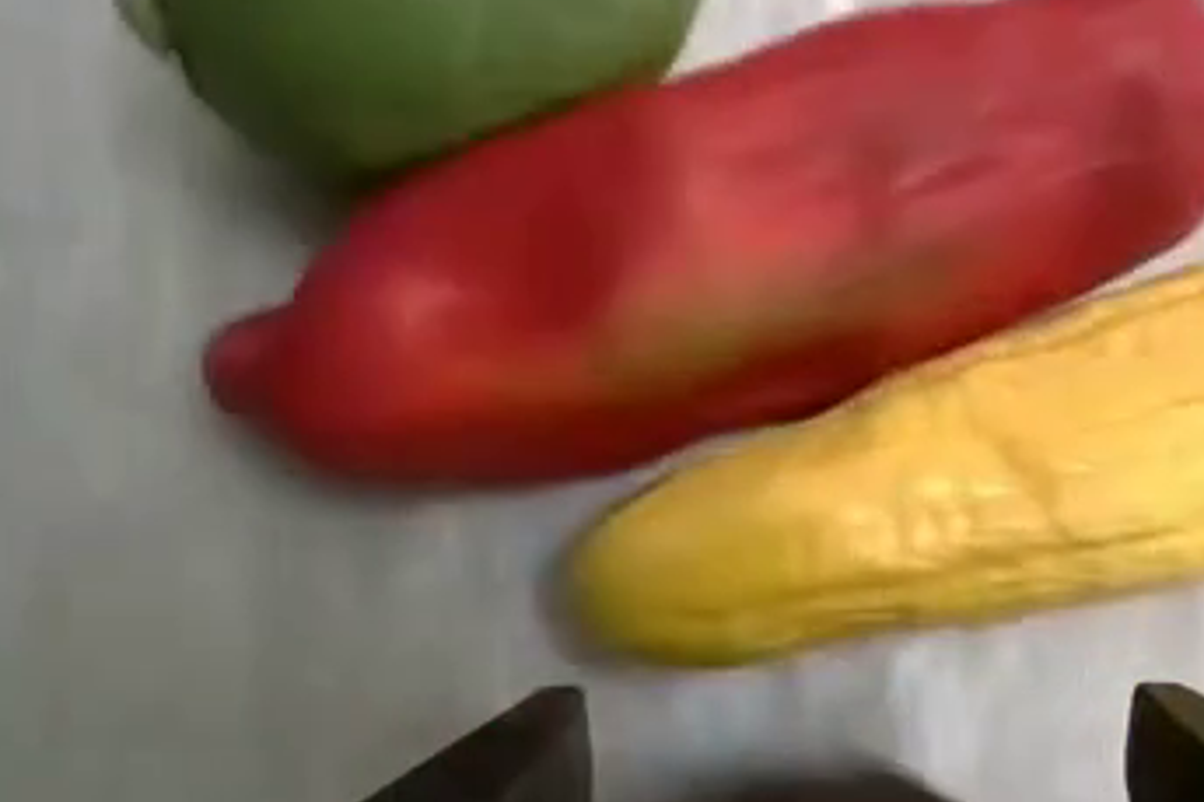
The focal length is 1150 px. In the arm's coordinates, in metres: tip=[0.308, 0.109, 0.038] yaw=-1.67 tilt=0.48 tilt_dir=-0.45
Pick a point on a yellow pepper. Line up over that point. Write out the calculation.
Yellow pepper: at (1076, 439)
Where the gripper would land: (754, 710)
Error right in the image ≈ 0.038 m
Error up in the image ≈ 0.036 m
Image right, in the arm's axes = (cos(yaw), sin(yaw)) = (cos(-1.67), sin(-1.67)) = (-0.099, -0.995)
Image up, in the arm's axes = (-sin(yaw), cos(yaw)) = (0.995, -0.099)
Move = error right * image right + error up * image up = 0.038 * (-0.099, -0.995) + 0.036 * (0.995, -0.099) = (0.032, -0.041) m
Goal = tip + move = (0.308, 0.109) + (0.032, -0.041) = (0.340, 0.068) m
Length of the move = sqrt(0.032^2 + (-0.041)^2) = 0.052 m
Lined up to begin with (within 0.02 m)? 0.052 >= 0.02, so no
